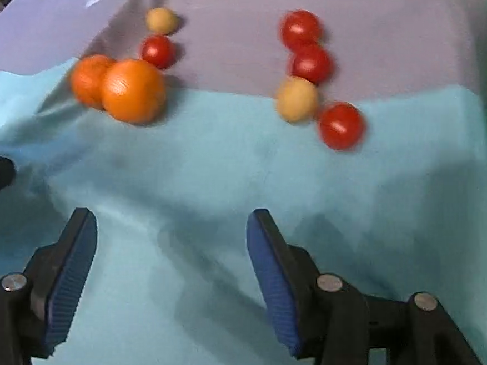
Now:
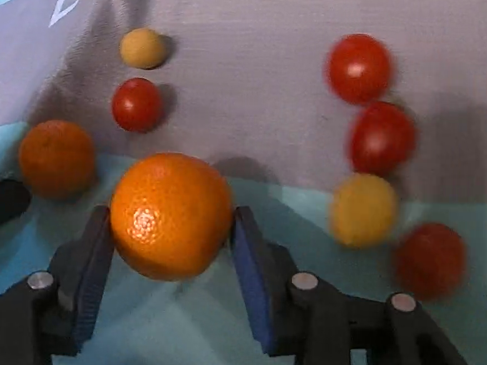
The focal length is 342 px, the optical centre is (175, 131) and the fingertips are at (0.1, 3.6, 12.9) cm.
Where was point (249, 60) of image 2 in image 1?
[233, 29]
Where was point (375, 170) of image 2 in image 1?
[305, 77]
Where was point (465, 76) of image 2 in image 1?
[374, 34]
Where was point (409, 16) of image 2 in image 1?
[339, 2]
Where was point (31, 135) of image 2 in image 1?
[83, 62]
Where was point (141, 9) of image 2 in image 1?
out of view
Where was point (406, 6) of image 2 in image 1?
out of view
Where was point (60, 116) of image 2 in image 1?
[103, 54]
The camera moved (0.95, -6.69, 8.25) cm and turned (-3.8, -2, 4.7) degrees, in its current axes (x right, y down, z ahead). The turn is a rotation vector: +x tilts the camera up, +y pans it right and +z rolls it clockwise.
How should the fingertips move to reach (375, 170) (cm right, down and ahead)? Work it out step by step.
Same point in image 1: (305, 77)
Lens distortion: too large to triangulate
Depth ≈ 11.4 cm
Right of the camera ≈ 7.6 cm
Down from the camera ≈ 1.5 cm
Offset = (right, down, depth) - fingertips = (7.6, 1.5, 11.4) - (0.1, 3.6, 12.9) = (7.5, -2.1, -1.5) cm
Between the fingers? no
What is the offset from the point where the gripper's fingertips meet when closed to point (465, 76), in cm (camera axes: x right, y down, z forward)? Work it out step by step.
Same point in image 1: (374, 34)
Lens distortion: too large to triangulate
Depth ≈ 11.1 cm
Right of the camera ≈ 13.1 cm
Down from the camera ≈ -2.5 cm
Offset = (right, down, depth) - fingertips = (13.1, -2.5, 11.1) - (0.1, 3.6, 12.9) = (13.0, -6.1, -1.8) cm
Between the fingers? no
